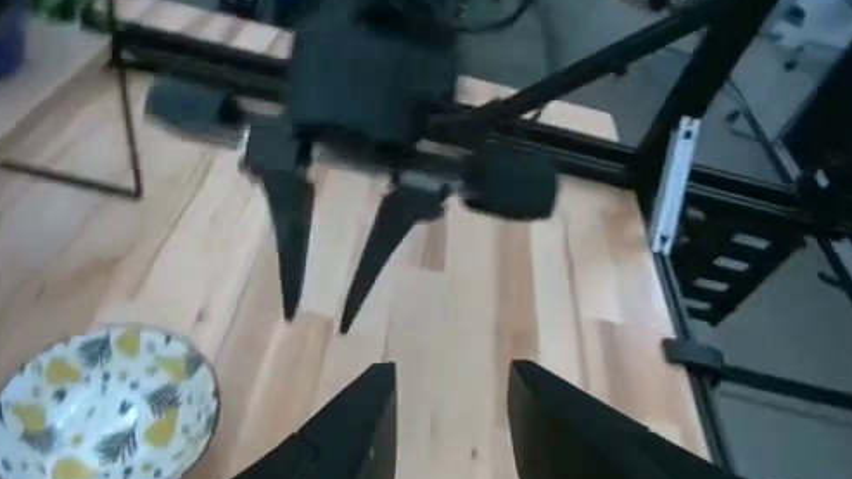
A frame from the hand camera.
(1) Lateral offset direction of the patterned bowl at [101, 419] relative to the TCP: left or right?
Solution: left
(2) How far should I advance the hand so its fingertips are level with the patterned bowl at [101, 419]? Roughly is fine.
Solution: 210 mm
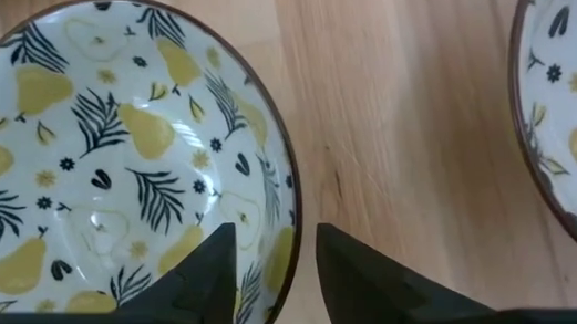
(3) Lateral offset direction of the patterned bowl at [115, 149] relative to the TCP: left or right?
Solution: left
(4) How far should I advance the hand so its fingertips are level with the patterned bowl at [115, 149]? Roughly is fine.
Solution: 42 mm
